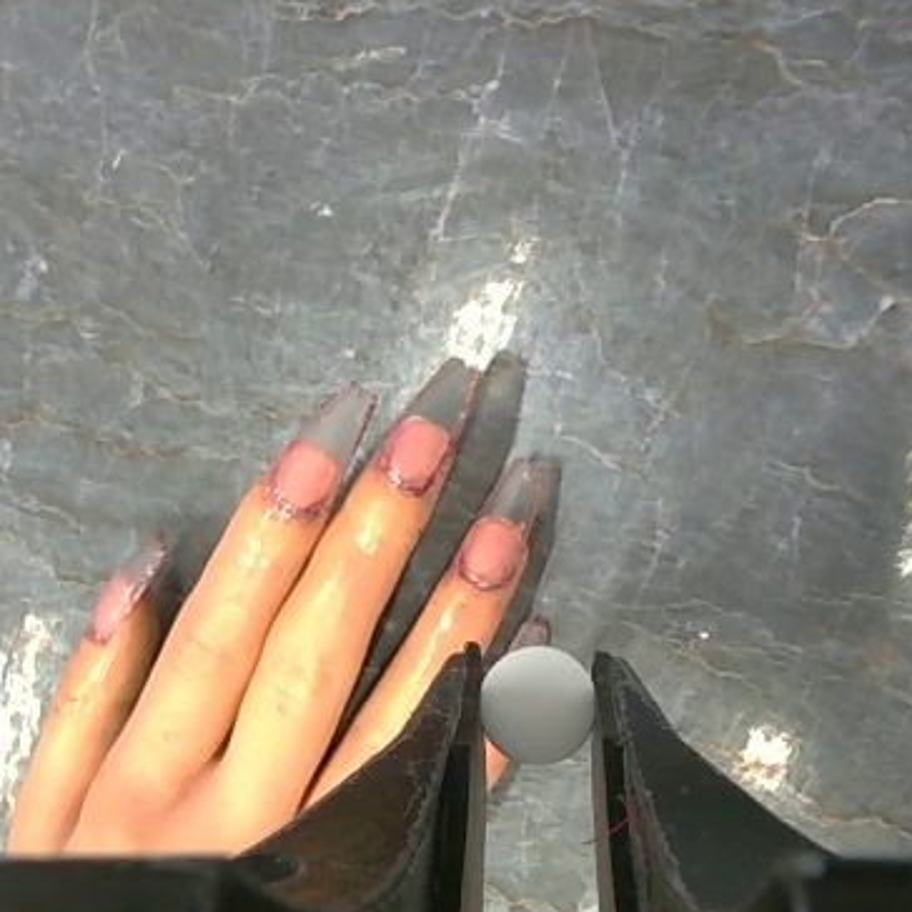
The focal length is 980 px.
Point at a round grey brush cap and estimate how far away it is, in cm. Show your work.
Position in the image: (539, 705)
Edges: (538, 645), (538, 762)
Size in the image = 762 - 645 = 117 px
True size: about 1.7 cm
Depth = focal length * true size / size in the image = 980 * 1.7 / 117 = 14.2 cm
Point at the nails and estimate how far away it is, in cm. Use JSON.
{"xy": [417, 454], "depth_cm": 16.3}
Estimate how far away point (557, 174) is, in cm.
16.6
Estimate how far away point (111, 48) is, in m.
0.18
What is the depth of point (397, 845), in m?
0.08
